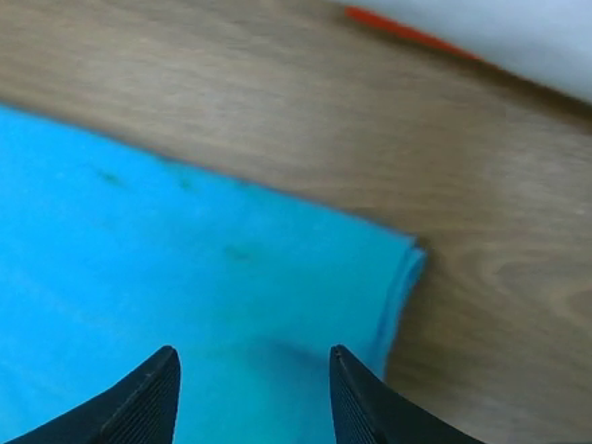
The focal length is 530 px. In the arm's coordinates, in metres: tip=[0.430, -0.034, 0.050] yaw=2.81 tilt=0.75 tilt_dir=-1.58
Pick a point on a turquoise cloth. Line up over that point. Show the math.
Turquoise cloth: pixel (22, 252)
Spot straight below the gripper: (284, 328)
Error right in the picture ~ -0.107 m
Error up in the picture ~ 0.026 m
Picture right, in the arm's axes = (cos(yaw), sin(yaw)) = (cos(2.81), sin(2.81)) = (-0.946, 0.326)
Picture up, in the arm's axes = (-sin(yaw), cos(yaw)) = (-0.326, -0.946)
Move = error right * picture right + error up * picture up = -0.107 * (-0.946, 0.326) + 0.026 * (-0.326, -0.946) = (0.093, -0.059) m
New position = tip + move = (0.430, -0.034) + (0.093, -0.059) = (0.523, -0.093) m
Length of the move = sqrt(0.093**2 + (-0.059)**2) = 0.110 m
Lined up to begin with (within 0.02 m)? 0.110 >= 0.02, so no
